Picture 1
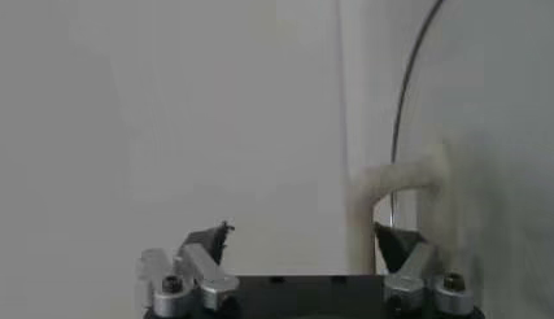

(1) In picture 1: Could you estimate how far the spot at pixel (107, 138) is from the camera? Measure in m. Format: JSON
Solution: {"estimate_m": 0.521}
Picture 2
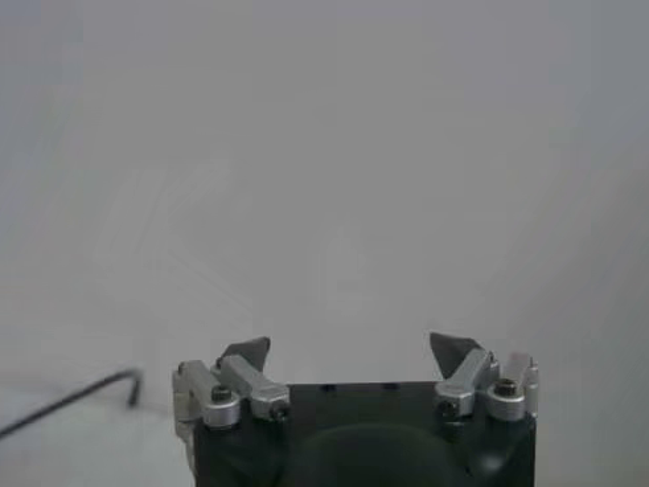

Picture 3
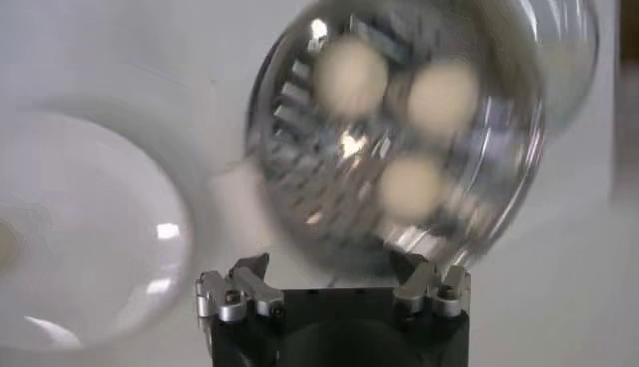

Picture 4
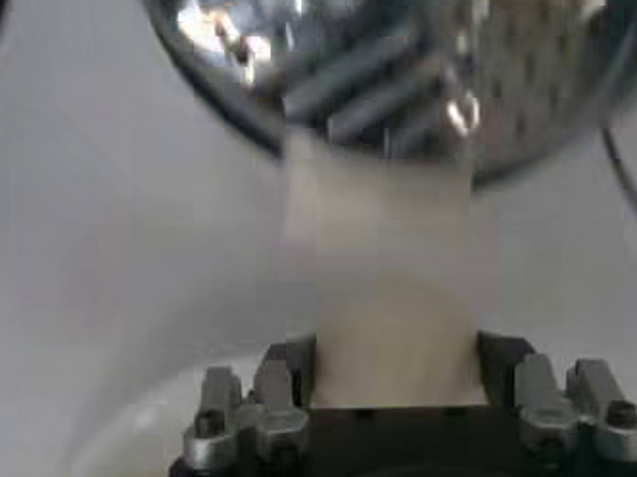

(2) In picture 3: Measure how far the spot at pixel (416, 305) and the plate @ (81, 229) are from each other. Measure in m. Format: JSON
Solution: {"estimate_m": 0.463}
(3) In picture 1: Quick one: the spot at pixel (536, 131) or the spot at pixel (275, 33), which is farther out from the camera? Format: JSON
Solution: {"estimate": "spot at pixel (275, 33)"}
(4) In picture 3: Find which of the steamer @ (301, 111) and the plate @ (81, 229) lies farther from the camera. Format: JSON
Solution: {"estimate": "plate"}
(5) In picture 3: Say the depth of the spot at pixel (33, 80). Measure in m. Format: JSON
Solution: {"estimate_m": 0.389}
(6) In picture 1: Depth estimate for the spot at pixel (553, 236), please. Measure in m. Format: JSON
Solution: {"estimate_m": 0.166}
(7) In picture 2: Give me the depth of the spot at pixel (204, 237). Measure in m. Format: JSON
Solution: {"estimate_m": 0.442}
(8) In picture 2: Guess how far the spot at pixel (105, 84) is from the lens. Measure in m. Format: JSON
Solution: {"estimate_m": 0.429}
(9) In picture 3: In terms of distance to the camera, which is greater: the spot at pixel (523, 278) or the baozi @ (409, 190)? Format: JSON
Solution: {"estimate": "spot at pixel (523, 278)"}
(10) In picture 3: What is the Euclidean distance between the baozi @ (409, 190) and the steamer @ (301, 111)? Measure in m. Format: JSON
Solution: {"estimate_m": 0.141}
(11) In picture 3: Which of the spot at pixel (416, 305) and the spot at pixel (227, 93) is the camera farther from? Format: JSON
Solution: {"estimate": "spot at pixel (227, 93)"}
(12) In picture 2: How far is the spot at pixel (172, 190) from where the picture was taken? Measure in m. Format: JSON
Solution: {"estimate_m": 0.437}
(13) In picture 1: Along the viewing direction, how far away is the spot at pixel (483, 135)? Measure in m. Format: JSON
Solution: {"estimate_m": 0.210}
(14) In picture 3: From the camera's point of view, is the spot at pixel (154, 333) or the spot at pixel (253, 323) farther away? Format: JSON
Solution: {"estimate": "spot at pixel (154, 333)"}
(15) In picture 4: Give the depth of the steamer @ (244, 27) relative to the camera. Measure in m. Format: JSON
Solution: {"estimate_m": 0.342}
